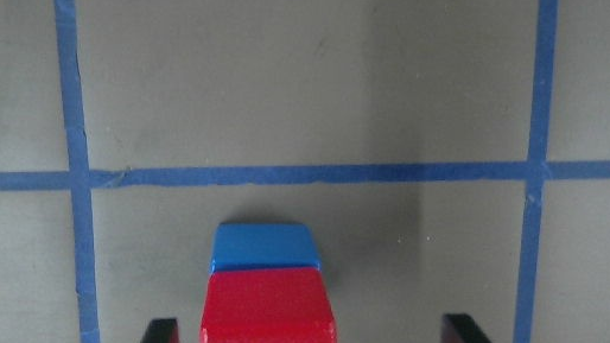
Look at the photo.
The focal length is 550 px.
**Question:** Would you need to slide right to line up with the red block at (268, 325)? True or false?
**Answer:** False.

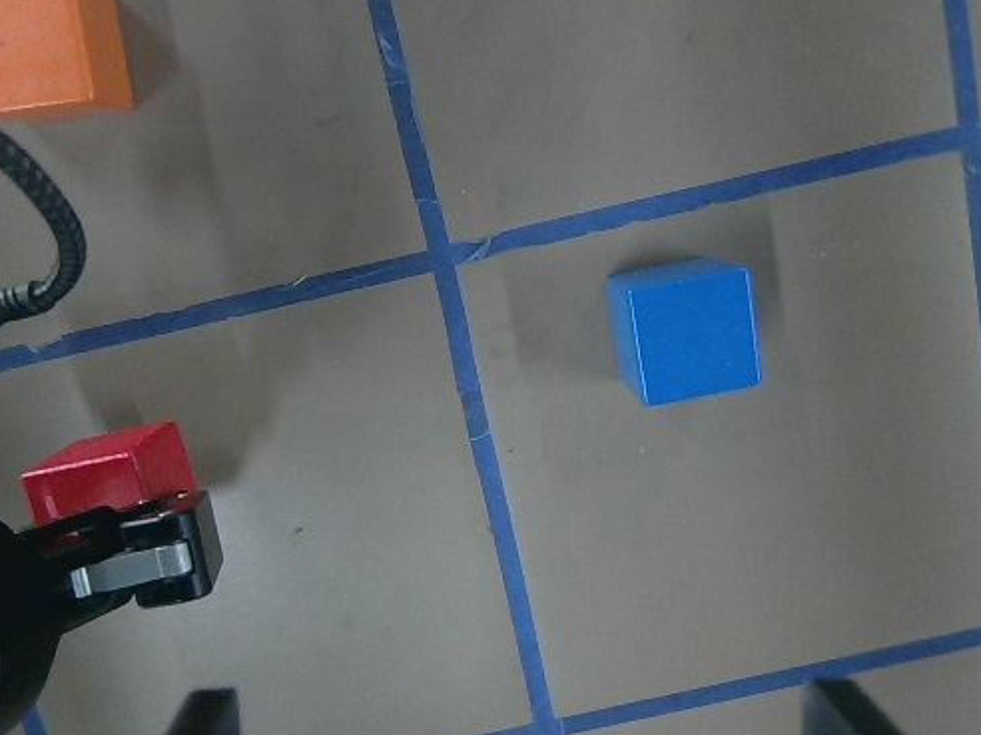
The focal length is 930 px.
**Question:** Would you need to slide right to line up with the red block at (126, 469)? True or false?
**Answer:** False.

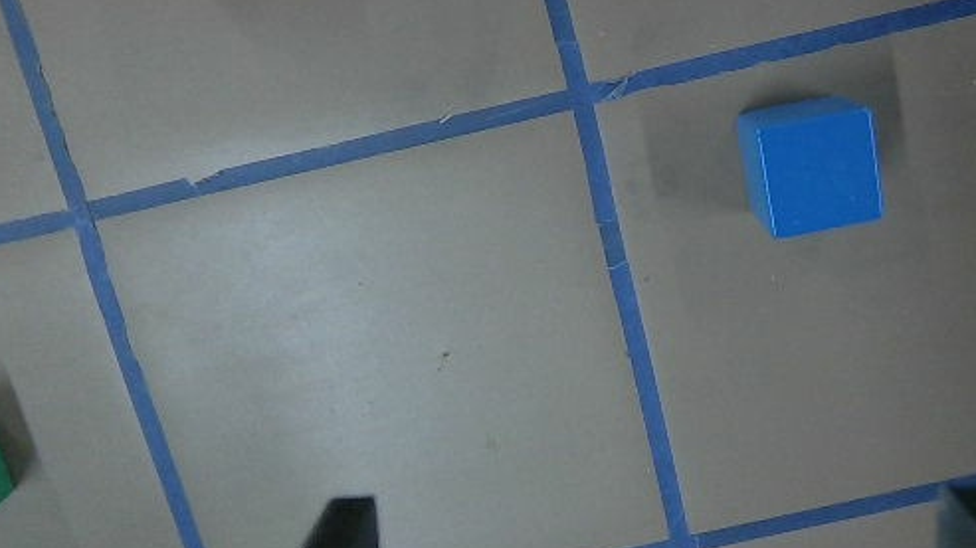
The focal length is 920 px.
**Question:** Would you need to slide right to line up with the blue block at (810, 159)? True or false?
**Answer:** True.

